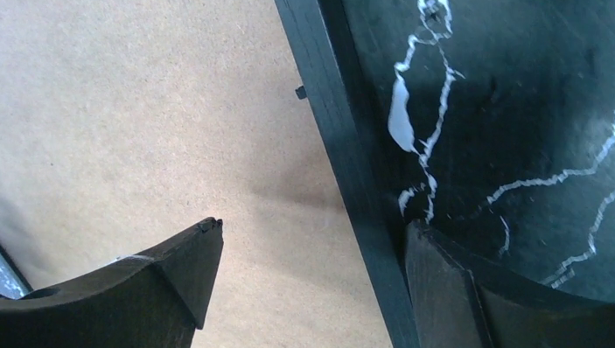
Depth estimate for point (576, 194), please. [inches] 4.4 inches.
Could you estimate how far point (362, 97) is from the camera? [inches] 5.1 inches.
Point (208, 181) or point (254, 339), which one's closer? Point (208, 181).
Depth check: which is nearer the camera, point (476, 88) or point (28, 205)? Point (476, 88).
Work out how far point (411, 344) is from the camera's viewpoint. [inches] 6.3 inches.
